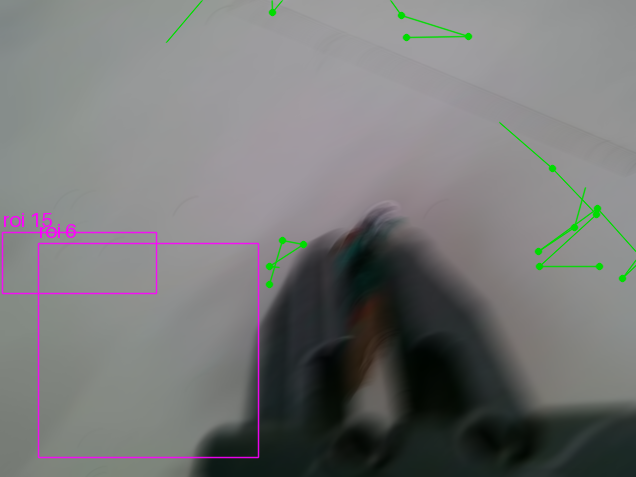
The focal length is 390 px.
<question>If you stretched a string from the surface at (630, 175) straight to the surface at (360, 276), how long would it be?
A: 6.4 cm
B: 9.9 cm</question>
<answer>B</answer>
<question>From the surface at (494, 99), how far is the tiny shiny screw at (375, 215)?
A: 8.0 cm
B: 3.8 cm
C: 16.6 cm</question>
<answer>A</answer>
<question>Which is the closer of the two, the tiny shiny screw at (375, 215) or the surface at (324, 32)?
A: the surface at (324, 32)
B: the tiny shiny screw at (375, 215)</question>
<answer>B</answer>
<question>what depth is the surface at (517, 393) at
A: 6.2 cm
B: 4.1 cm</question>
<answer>A</answer>
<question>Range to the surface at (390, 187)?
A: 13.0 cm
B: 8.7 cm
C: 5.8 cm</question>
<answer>A</answer>
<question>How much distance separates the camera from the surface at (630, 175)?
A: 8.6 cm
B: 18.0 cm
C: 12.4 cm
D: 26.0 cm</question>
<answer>C</answer>
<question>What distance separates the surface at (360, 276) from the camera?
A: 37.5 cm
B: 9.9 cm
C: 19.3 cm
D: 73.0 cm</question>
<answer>B</answer>
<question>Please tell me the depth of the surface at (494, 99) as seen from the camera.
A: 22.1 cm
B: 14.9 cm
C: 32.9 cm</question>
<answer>B</answer>
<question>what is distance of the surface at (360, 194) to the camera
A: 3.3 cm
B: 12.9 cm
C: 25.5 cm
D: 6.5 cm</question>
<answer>B</answer>
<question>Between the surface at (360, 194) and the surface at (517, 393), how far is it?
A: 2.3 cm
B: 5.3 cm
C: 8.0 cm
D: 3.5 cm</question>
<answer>C</answer>
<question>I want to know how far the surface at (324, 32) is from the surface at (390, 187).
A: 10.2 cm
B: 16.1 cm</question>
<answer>A</answer>
